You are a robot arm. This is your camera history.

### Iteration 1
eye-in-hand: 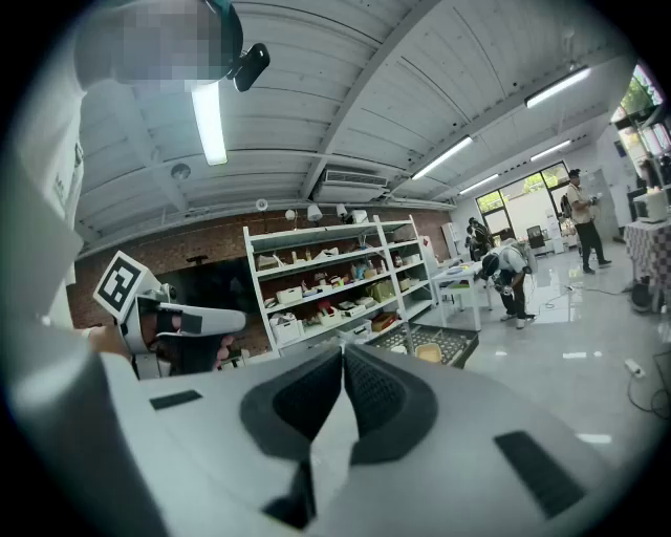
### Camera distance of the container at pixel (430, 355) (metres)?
0.7

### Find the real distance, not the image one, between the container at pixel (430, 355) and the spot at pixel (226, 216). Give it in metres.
3.0

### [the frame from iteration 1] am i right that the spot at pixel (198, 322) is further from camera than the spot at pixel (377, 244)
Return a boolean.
false

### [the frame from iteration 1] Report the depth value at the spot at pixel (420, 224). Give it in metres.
4.4


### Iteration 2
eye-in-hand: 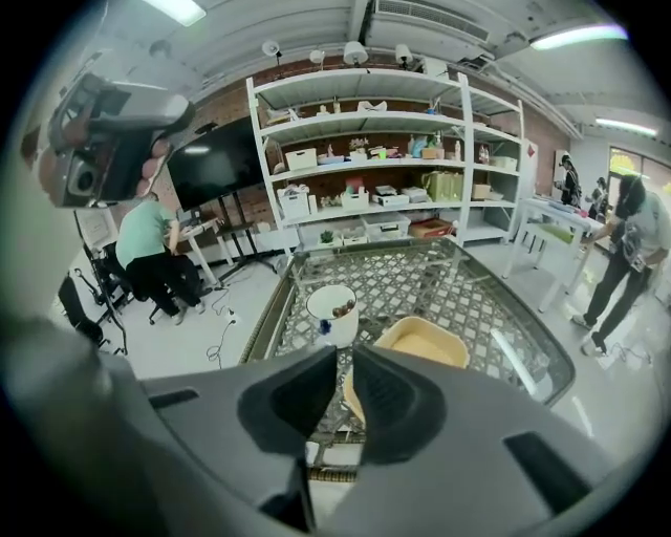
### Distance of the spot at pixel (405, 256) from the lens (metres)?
0.5

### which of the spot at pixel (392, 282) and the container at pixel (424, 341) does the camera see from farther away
spot at pixel (392, 282)

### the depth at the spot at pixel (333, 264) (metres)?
0.5

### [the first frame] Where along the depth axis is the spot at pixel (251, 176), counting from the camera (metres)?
2.0

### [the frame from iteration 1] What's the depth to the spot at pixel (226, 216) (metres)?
2.1

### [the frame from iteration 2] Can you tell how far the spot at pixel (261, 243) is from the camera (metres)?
2.2

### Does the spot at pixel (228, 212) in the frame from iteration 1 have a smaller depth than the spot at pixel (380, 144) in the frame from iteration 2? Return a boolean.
false

